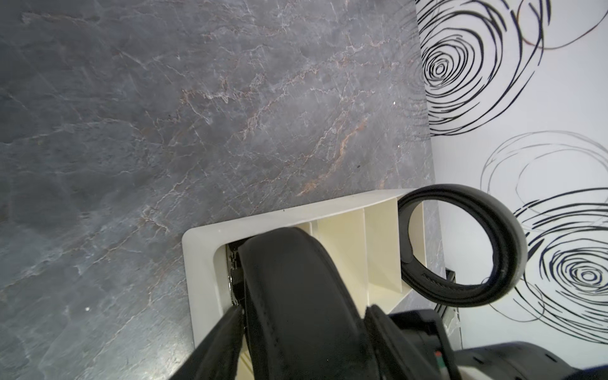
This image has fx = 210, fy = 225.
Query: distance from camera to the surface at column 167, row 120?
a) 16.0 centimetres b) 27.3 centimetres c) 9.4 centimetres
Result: a
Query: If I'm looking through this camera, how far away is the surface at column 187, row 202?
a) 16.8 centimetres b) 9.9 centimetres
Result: a
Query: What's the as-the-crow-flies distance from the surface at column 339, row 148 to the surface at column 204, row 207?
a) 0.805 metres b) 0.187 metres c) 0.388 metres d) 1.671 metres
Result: b
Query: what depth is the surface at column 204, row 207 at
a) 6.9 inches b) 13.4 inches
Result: a
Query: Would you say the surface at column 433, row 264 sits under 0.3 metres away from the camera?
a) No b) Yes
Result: a
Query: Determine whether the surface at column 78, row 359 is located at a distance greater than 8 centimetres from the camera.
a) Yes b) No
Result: a
